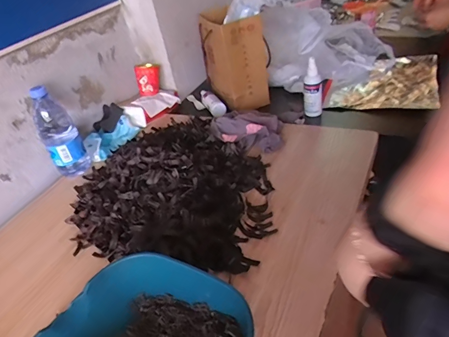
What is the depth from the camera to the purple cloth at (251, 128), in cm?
76.4
